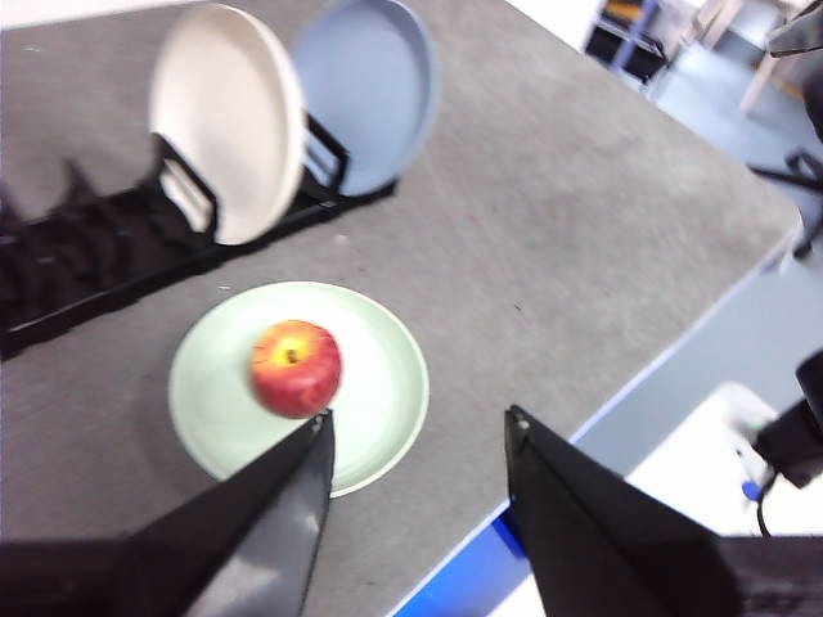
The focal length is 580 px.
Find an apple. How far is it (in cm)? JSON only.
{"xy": [296, 356], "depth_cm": 43.1}
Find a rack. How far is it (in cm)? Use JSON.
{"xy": [75, 264], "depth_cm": 48.9}
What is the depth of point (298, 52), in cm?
61.0
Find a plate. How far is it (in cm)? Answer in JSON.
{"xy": [224, 427], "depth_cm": 44.9}
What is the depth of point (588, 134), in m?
0.831
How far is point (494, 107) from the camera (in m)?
0.820
